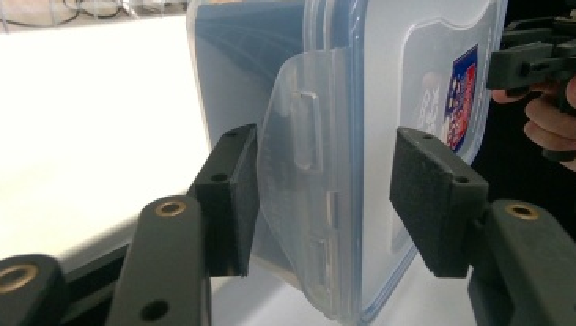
- estimated 3D distance, the point at (x=556, y=145) to the container at (x=348, y=115): 23cm
- estimated 3D distance, the point at (x=424, y=189) to the point at (x=562, y=281): 4cm
- estimated 3D distance, the point at (x=313, y=33) to the point at (x=306, y=174): 5cm
- estimated 3D distance, the point at (x=422, y=107) to the point at (x=290, y=196): 9cm
- the container at (x=348, y=115) depth: 11cm
- depth to the point at (x=556, y=145): 25cm
- the point at (x=424, y=189) or the point at (x=306, y=174) nearer camera: The point at (x=424, y=189)
- the point at (x=313, y=33) depth (from camera): 10cm
